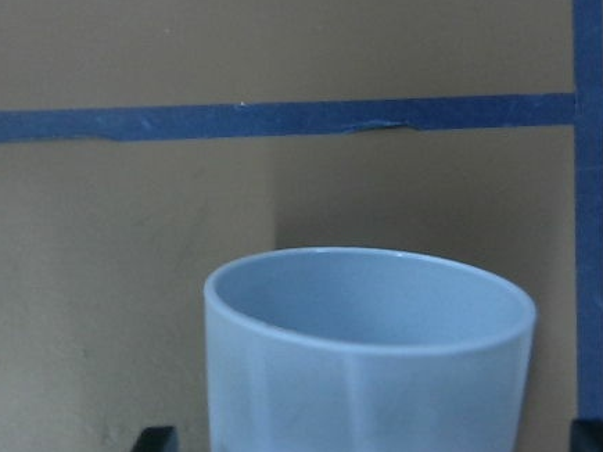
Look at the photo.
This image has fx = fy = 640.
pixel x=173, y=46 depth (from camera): 186 millimeters
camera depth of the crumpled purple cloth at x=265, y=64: No crumpled purple cloth in this image
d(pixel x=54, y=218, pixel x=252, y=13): 83 millimeters
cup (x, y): x=366, y=412
